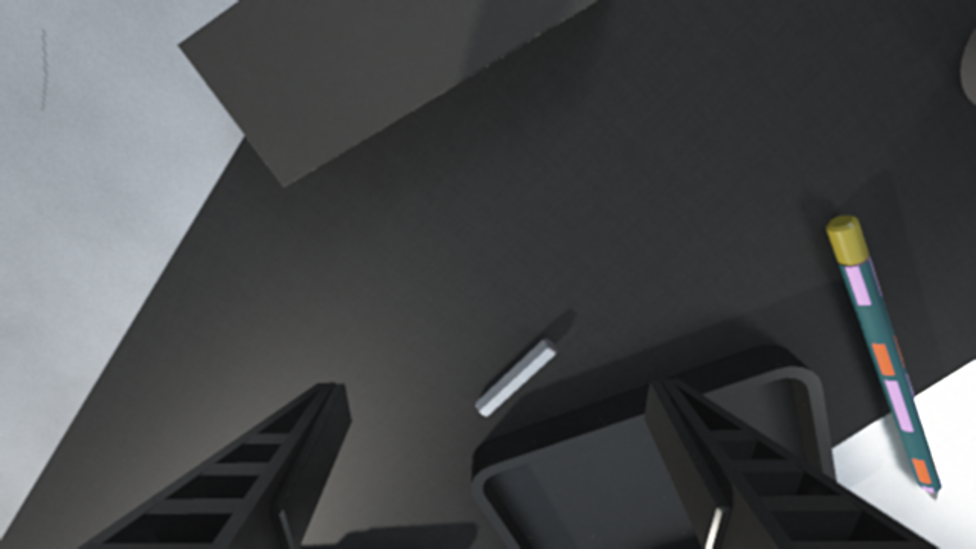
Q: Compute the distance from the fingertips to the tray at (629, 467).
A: 10.1 cm, roughly.
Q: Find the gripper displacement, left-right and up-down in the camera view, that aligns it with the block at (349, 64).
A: 3.1 cm to the left and 7.0 cm up to line up with the block at (349, 64).
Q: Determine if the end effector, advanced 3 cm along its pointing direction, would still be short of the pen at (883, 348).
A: yes
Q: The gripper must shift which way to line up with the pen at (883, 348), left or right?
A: Right!
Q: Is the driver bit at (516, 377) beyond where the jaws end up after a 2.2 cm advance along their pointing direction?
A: yes
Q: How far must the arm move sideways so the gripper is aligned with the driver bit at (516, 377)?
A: It comes to 0.7 cm to the right.
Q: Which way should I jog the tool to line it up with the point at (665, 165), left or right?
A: Hmm, right.
